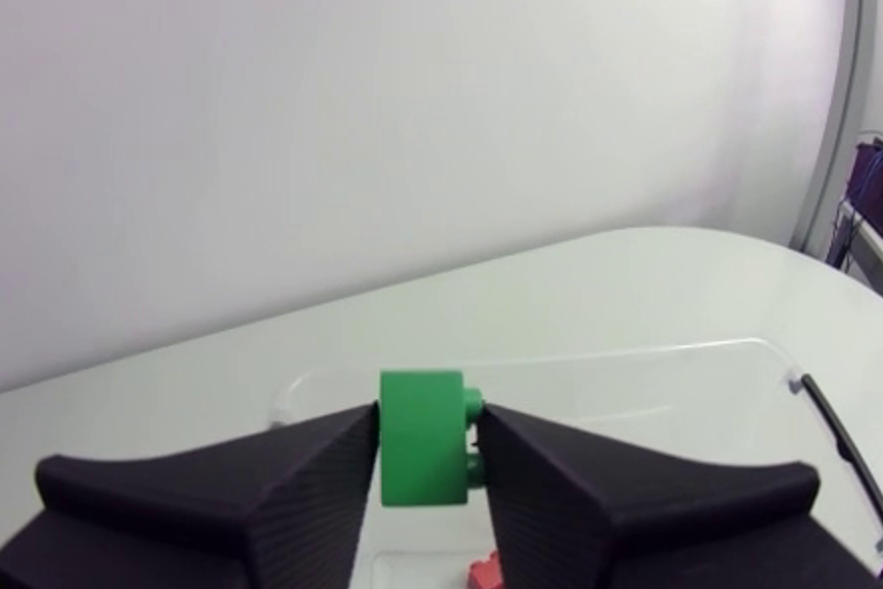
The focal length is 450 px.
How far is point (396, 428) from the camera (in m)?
0.097
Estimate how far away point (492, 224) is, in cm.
60.9
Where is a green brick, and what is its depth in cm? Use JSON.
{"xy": [420, 470], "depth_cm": 9.5}
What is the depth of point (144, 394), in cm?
41.7
